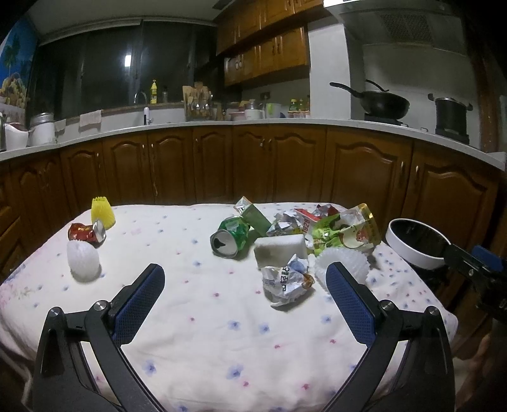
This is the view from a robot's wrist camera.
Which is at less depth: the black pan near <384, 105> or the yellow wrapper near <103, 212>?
yellow wrapper

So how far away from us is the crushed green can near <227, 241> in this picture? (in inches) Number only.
13.3

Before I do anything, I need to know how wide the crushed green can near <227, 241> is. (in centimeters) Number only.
5.5

